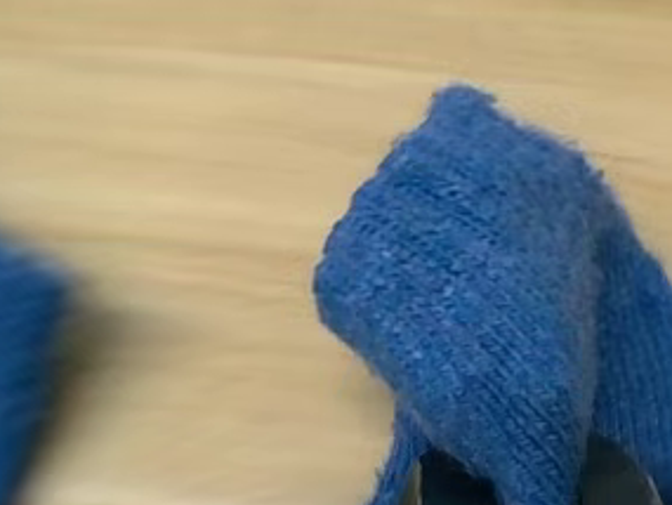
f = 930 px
1. From the camera's point of view, which is nearer: the spot at pixel (376,461) or the spot at pixel (510,423)?
The spot at pixel (510,423).
2. Let me know whether the sixth sock @ (512,303) is farther from the camera than 10 centimetres. (yes/no)
No.
3. The sixth sock @ (512,303) to the spot at pixel (661,135), how far? I need it in centimeters.
5.4 centimetres.
4. Where along the depth axis is the spot at pixel (203,128), counting from the camera? I need it in centimeters.
13.4 centimetres.
5. I'm trying to tell which is farther from the camera, the spot at pixel (661,135) or the spot at pixel (465,322).
The spot at pixel (661,135).
6. How far is it from the spot at pixel (465,322) over to the spot at pixel (376,461)? I need it in centimeters.
2.5 centimetres.
